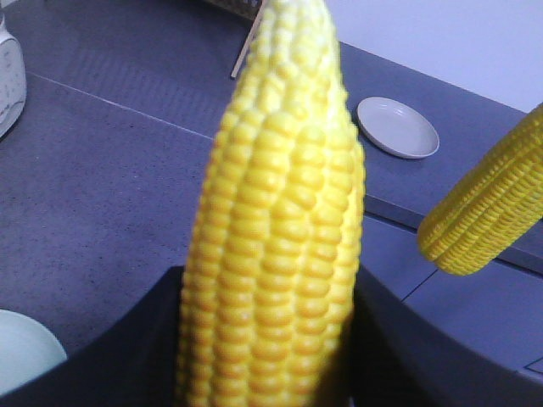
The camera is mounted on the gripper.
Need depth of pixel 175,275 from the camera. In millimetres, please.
108 millimetres.
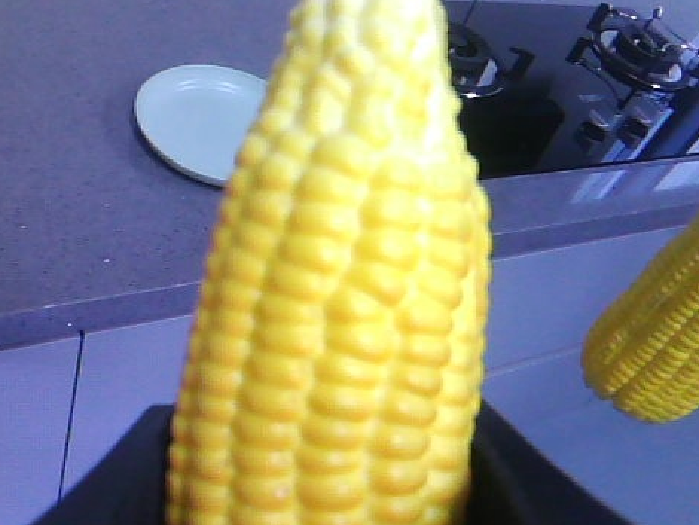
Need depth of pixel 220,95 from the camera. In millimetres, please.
840 millimetres.
